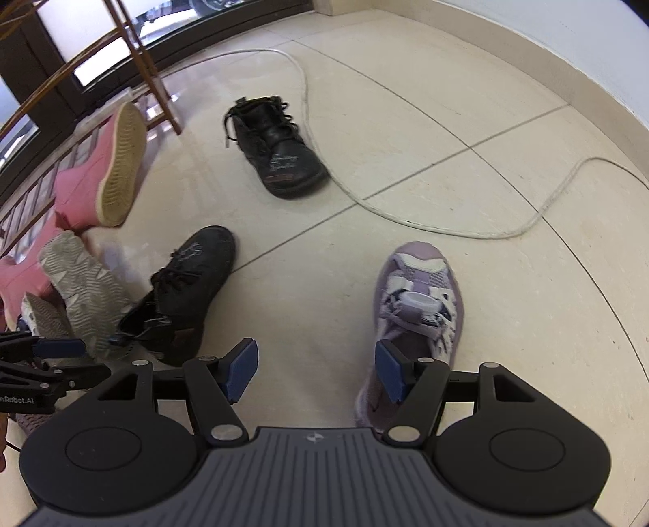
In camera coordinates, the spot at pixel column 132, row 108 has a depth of 40 cm.
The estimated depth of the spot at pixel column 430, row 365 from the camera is 9 cm.
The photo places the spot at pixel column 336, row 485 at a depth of 4 cm.
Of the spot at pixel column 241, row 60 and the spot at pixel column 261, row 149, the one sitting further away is the spot at pixel column 241, row 60.
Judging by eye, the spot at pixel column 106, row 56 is 63 cm from the camera.
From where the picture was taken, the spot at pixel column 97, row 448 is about 4 cm away.
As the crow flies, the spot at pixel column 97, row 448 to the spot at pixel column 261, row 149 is 37 cm.
